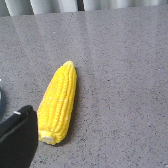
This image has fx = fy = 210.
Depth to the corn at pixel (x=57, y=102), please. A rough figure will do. 32 centimetres.
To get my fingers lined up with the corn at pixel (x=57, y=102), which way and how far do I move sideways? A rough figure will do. 7 centimetres left.
